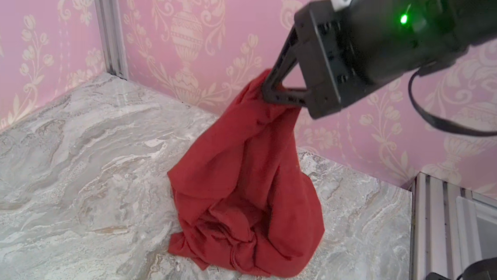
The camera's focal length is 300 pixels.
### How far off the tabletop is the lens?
~363 mm

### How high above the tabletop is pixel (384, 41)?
~299 mm

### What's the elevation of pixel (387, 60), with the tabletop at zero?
~290 mm

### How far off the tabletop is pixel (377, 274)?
~0 mm

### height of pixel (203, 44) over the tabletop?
~101 mm

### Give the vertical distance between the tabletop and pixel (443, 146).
~60 mm

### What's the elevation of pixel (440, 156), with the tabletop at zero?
~41 mm

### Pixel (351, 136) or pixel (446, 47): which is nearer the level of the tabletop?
Pixel (351, 136)

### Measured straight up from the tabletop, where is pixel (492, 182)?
~29 mm

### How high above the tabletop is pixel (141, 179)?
~0 mm

